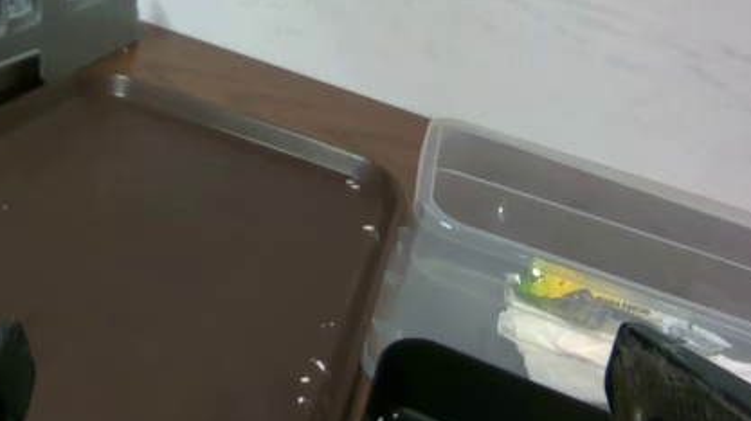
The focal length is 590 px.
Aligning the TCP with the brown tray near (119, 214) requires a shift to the left.
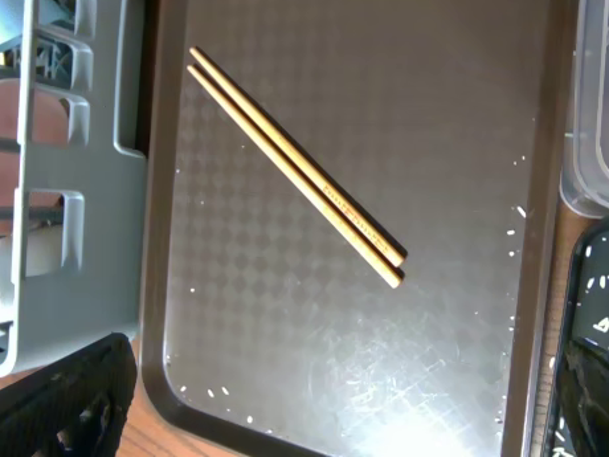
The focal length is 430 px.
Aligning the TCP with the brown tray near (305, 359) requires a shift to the left.
